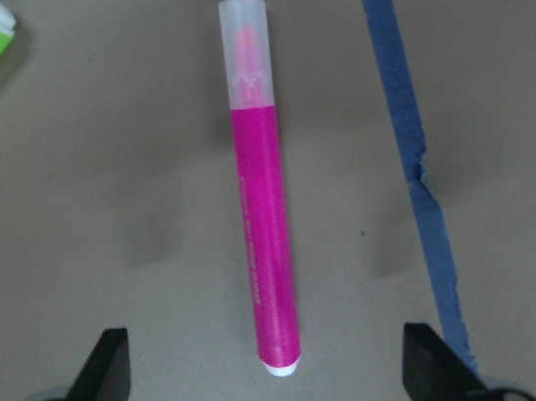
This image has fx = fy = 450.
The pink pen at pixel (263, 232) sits 3.8 centimetres from the gripper's fingertips.
